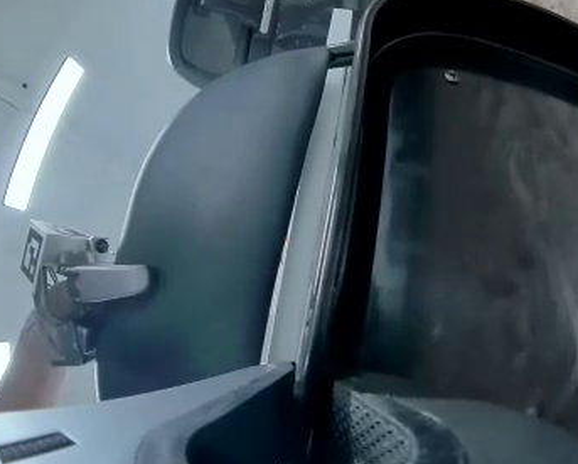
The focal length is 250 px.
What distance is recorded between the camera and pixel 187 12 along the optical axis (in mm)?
378

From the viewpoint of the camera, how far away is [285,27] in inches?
17.94

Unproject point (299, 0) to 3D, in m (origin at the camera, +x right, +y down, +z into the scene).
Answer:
(0.014, -0.508, 0.445)

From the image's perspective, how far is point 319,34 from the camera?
0.488m

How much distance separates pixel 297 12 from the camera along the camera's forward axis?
45.4 cm

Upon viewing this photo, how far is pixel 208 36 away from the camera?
426mm

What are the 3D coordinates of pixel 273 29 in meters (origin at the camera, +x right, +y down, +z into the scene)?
(-0.038, -0.418, 0.446)

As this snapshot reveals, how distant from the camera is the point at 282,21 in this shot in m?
0.447

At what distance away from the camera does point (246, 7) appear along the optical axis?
0.409 meters

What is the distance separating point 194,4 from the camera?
0.372 meters

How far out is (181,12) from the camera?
372 mm
